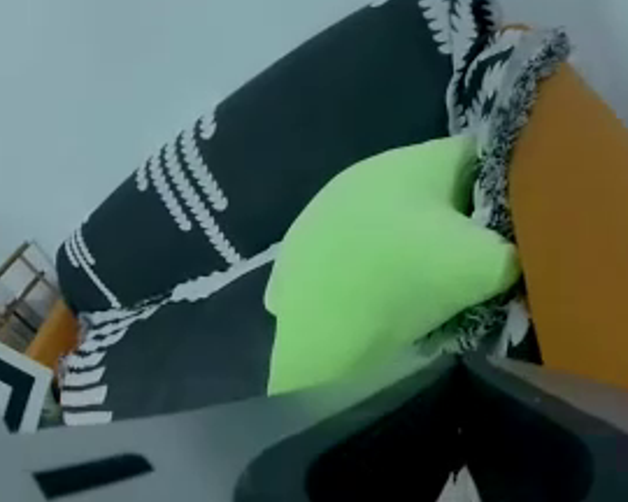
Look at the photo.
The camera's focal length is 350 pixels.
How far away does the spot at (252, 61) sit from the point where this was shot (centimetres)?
About 58.3 centimetres.

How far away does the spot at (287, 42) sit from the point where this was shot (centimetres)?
About 53.8 centimetres.

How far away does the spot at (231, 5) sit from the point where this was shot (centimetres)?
About 52.2 centimetres.

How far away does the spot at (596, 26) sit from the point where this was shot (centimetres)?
About 33.8 centimetres.

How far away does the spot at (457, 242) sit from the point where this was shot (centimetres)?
About 22.6 centimetres.

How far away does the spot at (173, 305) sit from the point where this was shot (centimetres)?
About 91.2 centimetres.

